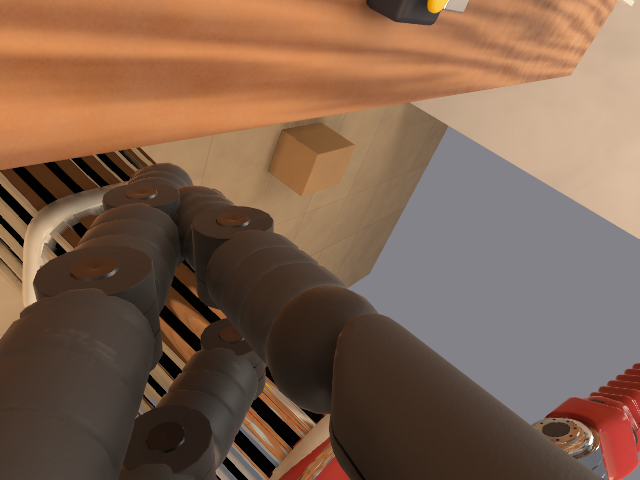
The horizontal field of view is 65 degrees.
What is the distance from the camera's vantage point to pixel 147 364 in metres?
0.073

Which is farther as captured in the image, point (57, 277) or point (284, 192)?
point (284, 192)

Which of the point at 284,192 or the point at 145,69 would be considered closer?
the point at 145,69

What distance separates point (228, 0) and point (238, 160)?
1.685 meters

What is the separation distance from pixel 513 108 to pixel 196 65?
2609 mm

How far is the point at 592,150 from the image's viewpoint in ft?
8.342

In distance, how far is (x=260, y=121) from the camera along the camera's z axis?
21.53 inches

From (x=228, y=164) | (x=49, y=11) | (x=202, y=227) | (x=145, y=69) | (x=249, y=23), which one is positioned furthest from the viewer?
(x=228, y=164)

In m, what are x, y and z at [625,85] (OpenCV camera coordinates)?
(1.449, -0.733, 2.385)

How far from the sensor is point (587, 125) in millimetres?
2524

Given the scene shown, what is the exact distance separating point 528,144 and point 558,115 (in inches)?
8.05

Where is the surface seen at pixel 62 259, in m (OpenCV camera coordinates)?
(-0.042, 0.003, 0.082)

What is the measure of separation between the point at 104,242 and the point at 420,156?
12.979 ft

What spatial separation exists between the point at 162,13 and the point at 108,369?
1.220ft

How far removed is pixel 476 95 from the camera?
279.8cm

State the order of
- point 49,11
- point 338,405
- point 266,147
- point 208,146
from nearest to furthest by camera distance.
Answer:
point 338,405
point 49,11
point 208,146
point 266,147

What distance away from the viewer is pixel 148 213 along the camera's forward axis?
101 millimetres

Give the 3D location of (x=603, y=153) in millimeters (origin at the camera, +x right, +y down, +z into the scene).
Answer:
(1419, -433, 2518)

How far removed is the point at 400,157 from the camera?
356.5 cm

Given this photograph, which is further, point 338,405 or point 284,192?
point 284,192

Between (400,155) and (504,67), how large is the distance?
241.8cm

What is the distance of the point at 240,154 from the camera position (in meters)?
2.058

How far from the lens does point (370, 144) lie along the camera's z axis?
3.020 metres
